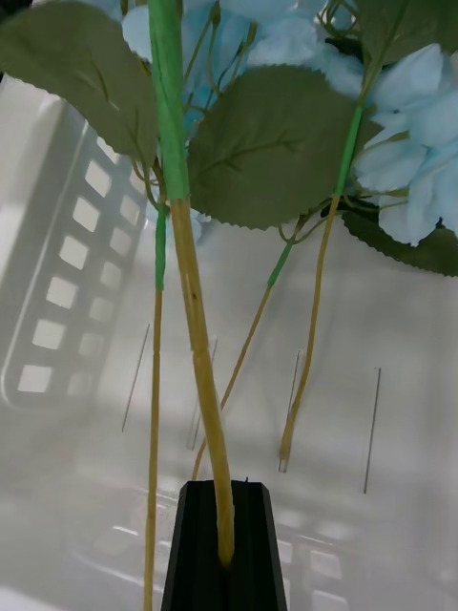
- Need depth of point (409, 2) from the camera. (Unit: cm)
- Point (409, 2) sits about 16.7 cm away.
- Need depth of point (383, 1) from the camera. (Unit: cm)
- Point (383, 1) sits about 17.0 cm away.
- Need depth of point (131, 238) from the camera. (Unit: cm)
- Point (131, 238) sits about 28.1 cm away.
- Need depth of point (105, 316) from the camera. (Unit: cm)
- Point (105, 316) sits about 26.5 cm away.
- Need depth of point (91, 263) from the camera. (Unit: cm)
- Point (91, 263) sits about 24.2 cm away.
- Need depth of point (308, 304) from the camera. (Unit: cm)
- Point (308, 304) sits about 25.6 cm away.
